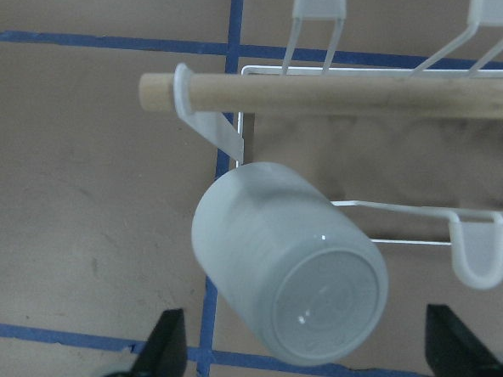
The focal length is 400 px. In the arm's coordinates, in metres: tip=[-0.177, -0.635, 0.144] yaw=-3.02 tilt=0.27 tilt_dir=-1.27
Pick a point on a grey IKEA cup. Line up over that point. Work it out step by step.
Grey IKEA cup: at (289, 267)
Going straight down, the gripper lands at: (302, 313)
Gap right in the picture ≈ -0.005 m
Gap up in the picture ≈ 0.020 m
Picture right, in the arm's axes = (cos(yaw), sin(yaw)) = (cos(-3.02), sin(-3.02)) = (-0.993, -0.121)
Picture up, in the arm's axes = (-sin(yaw), cos(yaw)) = (0.121, -0.993)
Move = gap right × picture right + gap up × picture up = -0.005 × (-0.993, -0.121) + 0.020 × (0.121, -0.993) = (0.007, -0.019) m
Target = tip + move = (-0.177, -0.635) + (0.007, -0.019) = (-0.170, -0.654) m
Distance to move = √(0.007² + (-0.019)²) = 0.02025 m
Lined up already (within 0.02 m)? 0.02025 ≥ 0.02, so no
